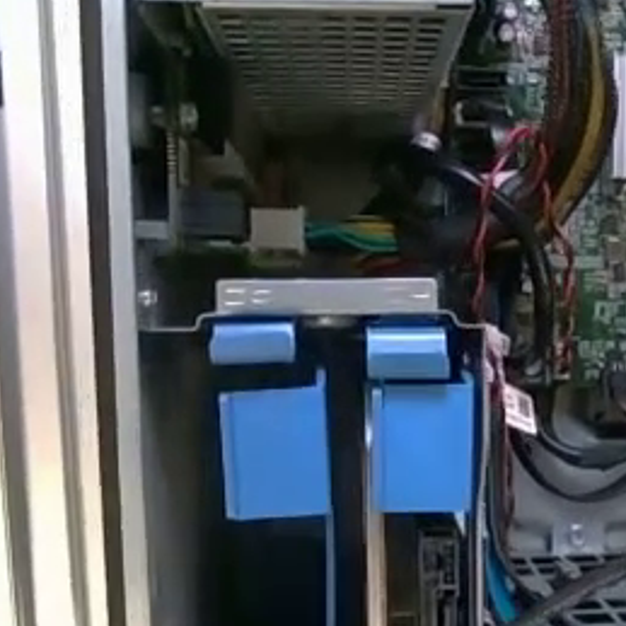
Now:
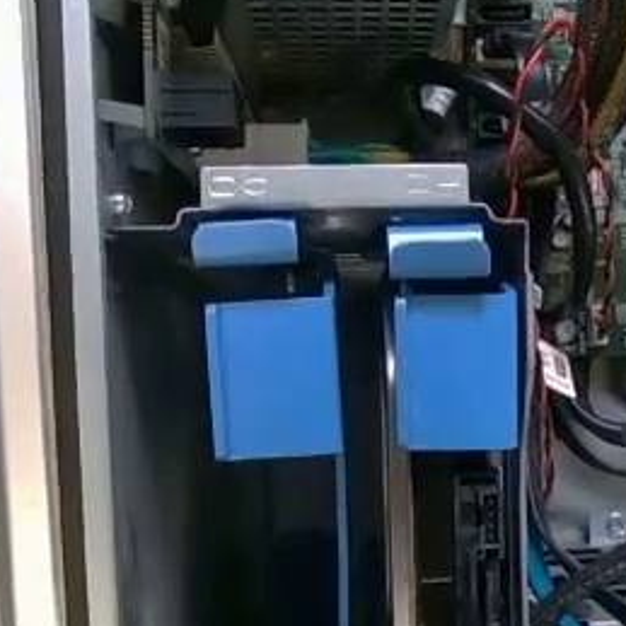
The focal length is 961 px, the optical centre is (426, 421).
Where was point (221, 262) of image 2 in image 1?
[232, 361]
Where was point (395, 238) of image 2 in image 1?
[374, 339]
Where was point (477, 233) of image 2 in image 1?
[441, 336]
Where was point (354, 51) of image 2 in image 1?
[345, 125]
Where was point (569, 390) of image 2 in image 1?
[531, 426]
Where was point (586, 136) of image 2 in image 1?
[547, 210]
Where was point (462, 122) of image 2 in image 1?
[440, 191]
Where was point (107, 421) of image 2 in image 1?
[141, 494]
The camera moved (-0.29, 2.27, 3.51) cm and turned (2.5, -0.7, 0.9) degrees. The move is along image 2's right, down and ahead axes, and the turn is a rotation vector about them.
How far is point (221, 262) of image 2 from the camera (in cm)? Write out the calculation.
Same point in image 1: (232, 361)
Lens distortion: small
Without the rotation = (232, 361) rotated by (-2.5, 0.7, -0.9) degrees = (244, 406)
Parallax in y = 406 − 262 = 144 px
Pixels from centre = 406 − 421 = -15 px
Depth = (focal length × move down − pixels from centre × move ahead) / parallax = (961 × 2.27 − (-15) × 3.51) / 144 = (2181.47 − (-52.65)) / 144 = 2234.12 / 144 = 15.5 cm
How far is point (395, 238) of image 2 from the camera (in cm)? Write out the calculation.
Same point in image 1: (374, 339)
Lens distortion: small
Without the rotation = (374, 339) rotated by (-2.5, 0.7, -0.9) degrees = (385, 382)
Parallax in y = 382 − 238 = 144 px
Pixels from centre = 382 − 421 = -39 px
Depth = (focal length × move down − pixels from centre × move ahead) / parallax = (961 × 2.27 − (-39) × 3.51) / 144 = (2181.47 − (-136.89)) / 144 = 2318.36 / 144 = 16.1 cm
